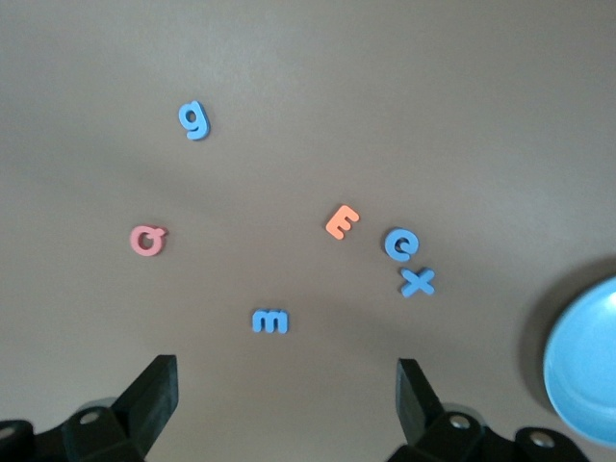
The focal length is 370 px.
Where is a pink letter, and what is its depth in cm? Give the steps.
Position in the image: (147, 239)
Opposite edges: (130, 237), (163, 243)
Apparent span = √((163 − 130)² + (243 − 237)²) = 34 px
Physical span ≈ 3.5 cm
Depth = focal length × physical span ÷ apparent span = 370 × 3.5 ÷ 34 = 38.1 cm
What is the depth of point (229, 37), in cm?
34.3
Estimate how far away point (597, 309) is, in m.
0.375
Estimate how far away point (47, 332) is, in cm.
42.3
